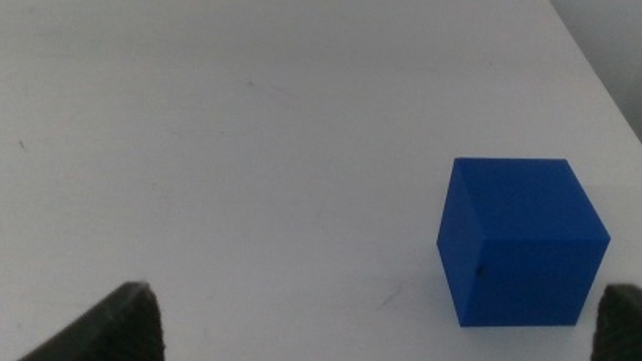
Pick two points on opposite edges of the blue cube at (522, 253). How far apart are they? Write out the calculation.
Real span ~ 6.9 cm
Edge pixels: (522, 159), (522, 324)
Span in the image = 324 - 159 = 165 px
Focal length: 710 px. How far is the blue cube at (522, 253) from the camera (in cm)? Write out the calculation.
Distance = focal length * real span / span in the image = 710 * 6.9 / 165 = 29.7 cm
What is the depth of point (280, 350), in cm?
28.3
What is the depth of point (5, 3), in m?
0.493
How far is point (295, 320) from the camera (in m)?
0.296
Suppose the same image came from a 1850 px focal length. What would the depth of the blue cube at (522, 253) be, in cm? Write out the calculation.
Distance = focal length * real span / span in the image = 1850 * 6.9 / 165 = 77.4 cm
